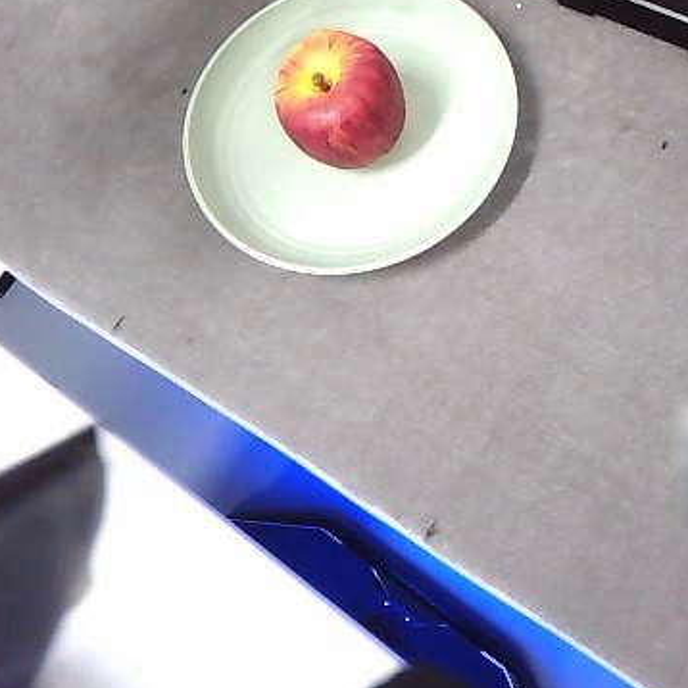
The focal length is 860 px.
Estimate the straight-line distance from the gripper tips to the plate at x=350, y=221. -> approximately 14.8 in
